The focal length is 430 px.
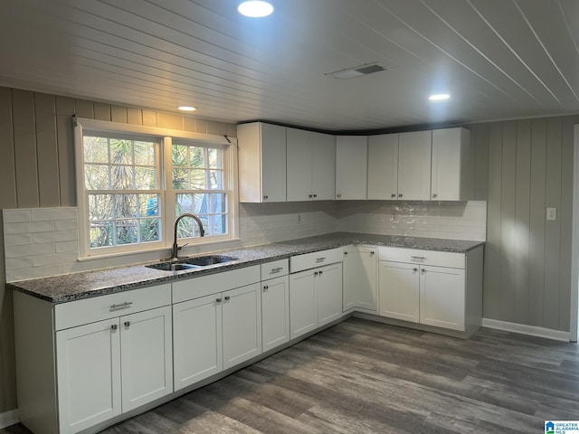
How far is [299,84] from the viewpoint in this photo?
109 inches

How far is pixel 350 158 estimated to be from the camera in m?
5.05

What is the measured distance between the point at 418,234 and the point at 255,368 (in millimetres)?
2511

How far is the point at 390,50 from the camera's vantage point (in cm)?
209

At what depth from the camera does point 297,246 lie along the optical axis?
434 centimetres

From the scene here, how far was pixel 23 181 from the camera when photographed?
2.78 metres

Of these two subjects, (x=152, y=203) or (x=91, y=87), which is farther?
(x=152, y=203)

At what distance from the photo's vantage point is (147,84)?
2.69 metres

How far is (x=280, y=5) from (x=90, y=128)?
2112 mm

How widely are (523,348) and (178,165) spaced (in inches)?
140

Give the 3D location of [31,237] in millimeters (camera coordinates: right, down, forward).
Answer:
(-1698, 134, 2811)

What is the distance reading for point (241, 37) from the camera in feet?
6.24

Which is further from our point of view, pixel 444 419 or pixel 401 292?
pixel 401 292

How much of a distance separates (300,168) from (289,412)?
8.31 ft

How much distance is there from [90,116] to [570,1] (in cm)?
292

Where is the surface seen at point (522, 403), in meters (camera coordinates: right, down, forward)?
(1.60, 1.28, 2.93)

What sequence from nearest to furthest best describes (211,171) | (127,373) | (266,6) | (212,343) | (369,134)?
(266,6)
(127,373)
(212,343)
(211,171)
(369,134)

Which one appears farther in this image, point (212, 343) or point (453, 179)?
point (453, 179)

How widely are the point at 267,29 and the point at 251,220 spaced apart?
274 cm

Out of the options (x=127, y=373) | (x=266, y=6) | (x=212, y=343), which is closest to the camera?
(x=266, y=6)

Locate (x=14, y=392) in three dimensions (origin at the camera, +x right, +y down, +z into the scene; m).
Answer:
(-1.80, 1.15, 2.79)

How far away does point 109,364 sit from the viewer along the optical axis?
259cm

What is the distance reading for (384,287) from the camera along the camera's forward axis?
4.61 m
